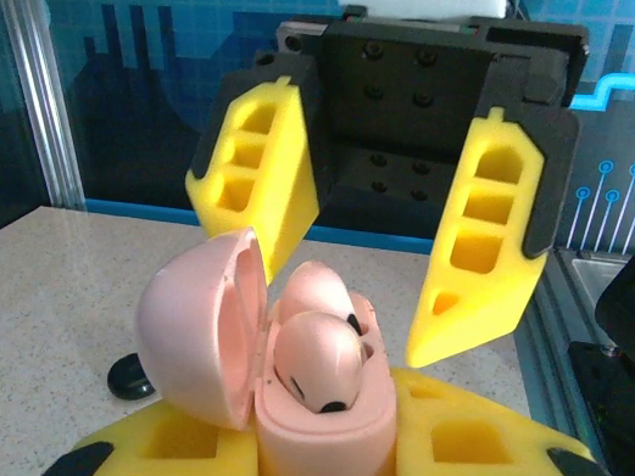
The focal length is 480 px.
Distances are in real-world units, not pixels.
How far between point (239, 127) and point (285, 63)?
0.025 metres

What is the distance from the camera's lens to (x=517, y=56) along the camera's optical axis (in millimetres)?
125

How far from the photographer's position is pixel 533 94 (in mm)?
119

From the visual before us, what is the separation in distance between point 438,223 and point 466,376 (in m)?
0.286

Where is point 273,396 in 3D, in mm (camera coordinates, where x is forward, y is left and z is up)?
(65, 6, -22)

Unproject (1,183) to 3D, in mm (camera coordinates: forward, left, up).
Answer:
(687, 460, 80)

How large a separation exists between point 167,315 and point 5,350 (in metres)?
0.512

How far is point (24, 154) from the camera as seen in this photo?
720 millimetres

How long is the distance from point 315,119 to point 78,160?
0.746 meters

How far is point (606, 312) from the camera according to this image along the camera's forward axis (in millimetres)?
355

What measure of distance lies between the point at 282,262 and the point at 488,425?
90 mm

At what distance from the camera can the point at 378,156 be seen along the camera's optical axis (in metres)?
0.176

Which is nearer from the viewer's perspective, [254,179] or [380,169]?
[254,179]

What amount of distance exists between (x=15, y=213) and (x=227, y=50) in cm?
40.9

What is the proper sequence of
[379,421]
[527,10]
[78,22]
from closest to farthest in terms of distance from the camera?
[379,421]
[527,10]
[78,22]

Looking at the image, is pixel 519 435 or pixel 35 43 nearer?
pixel 519 435

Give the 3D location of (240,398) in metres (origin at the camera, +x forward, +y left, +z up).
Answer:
(0.065, 0.010, -0.022)

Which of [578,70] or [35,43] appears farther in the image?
[35,43]

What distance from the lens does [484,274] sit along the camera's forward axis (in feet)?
0.357

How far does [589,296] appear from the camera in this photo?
22.14 inches

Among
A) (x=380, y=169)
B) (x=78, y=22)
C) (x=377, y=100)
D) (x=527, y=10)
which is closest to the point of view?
(x=377, y=100)

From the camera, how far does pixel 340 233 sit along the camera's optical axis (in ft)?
2.365

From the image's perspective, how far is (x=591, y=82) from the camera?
557 mm
